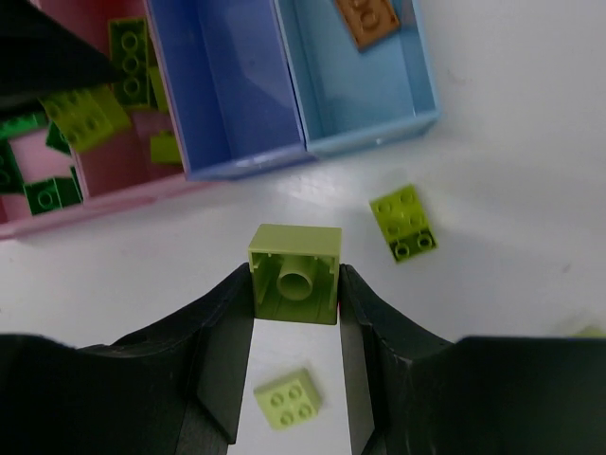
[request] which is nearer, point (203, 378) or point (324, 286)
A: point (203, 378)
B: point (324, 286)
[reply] A
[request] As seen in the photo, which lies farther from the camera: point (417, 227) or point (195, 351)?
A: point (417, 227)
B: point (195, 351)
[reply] A
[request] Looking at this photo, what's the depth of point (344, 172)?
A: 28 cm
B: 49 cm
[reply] A
